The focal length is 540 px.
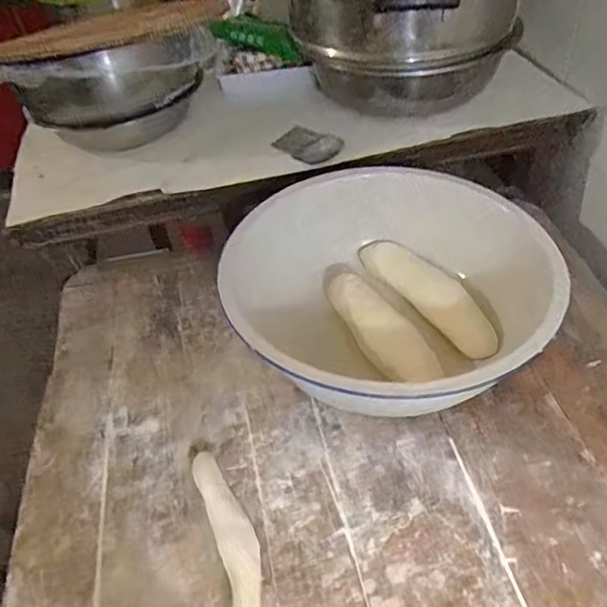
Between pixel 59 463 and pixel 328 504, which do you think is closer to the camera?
pixel 328 504

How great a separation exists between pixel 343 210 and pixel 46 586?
55.1 centimetres

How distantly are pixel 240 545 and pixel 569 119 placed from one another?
2.508ft

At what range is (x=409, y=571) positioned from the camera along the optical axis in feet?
1.66

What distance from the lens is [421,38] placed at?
2.345 ft

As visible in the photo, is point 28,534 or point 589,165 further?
point 589,165

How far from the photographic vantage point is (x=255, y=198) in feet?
2.60

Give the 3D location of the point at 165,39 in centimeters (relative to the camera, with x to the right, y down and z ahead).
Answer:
(-17.7, -34.1, 69.3)

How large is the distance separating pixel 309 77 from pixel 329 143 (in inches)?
8.33

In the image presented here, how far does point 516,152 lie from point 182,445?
2.219 feet

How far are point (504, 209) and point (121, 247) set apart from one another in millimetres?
552

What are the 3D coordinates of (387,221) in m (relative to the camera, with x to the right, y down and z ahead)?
(0.116, -0.113, 0.744)

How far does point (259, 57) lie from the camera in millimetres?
925

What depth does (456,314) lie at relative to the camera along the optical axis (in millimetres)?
693

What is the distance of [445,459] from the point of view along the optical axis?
58.1 centimetres

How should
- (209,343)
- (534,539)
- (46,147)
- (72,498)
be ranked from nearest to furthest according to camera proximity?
(534,539), (72,498), (209,343), (46,147)

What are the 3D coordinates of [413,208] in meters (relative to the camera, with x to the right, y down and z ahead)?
(0.149, -0.129, 0.729)

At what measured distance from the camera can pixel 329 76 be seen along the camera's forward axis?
79.8 centimetres

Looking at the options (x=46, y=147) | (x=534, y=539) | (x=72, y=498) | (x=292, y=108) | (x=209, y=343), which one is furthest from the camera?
(x=292, y=108)

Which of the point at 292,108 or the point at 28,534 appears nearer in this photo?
the point at 28,534

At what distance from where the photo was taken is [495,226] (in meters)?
0.69

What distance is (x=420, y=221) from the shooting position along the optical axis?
729 mm

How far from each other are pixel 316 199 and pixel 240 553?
1.468ft
